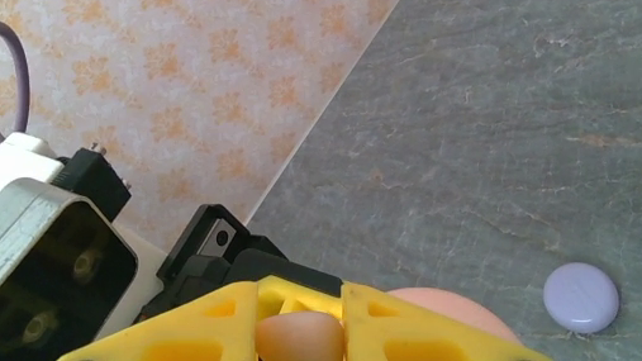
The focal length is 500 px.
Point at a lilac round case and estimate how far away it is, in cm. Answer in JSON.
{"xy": [581, 298], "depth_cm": 35.0}
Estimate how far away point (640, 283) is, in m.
0.35
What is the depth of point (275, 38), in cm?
77.4
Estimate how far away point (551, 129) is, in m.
0.46
